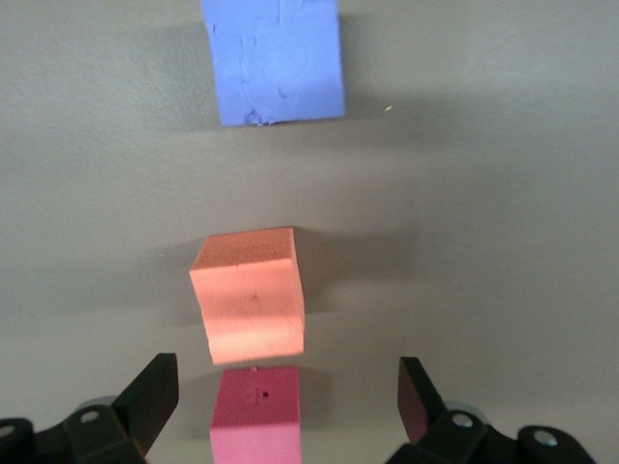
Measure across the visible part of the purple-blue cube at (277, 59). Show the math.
True size: about 6.0 cm
Endpoints: (212, 64), (340, 55)
Size in the image = sqrt((340 - 212)^2 + (64 - 55)^2) = 128 px
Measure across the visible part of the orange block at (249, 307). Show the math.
True size: about 8.5 cm
Endpoints: (239, 232), (256, 358)
Size in the image = sqrt((256 - 239)^2 + (358 - 232)^2) = 127 px
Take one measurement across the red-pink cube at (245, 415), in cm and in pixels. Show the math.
True size: about 6.1 cm
Endpoints: (212, 415), (300, 415)
Size in the image = 300 - 212 = 88 px
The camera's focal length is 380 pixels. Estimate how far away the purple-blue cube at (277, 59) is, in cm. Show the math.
Distance = focal length * true size / size in the image = 380 * 6.0 / 128 = 17.8 cm
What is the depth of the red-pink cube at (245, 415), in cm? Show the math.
Distance = focal length * true size / size in the image = 380 * 6.1 / 88 = 26.3 cm
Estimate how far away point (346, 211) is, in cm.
26.3
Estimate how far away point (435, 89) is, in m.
0.240
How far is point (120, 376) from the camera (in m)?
0.295
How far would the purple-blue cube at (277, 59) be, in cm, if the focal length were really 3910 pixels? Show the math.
Distance = focal length * true size / size in the image = 3910 * 6.0 / 128 = 183.3 cm
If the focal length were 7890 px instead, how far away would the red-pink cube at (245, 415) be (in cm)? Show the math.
Distance = focal length * true size / size in the image = 7890 * 6.1 / 88 = 546.9 cm
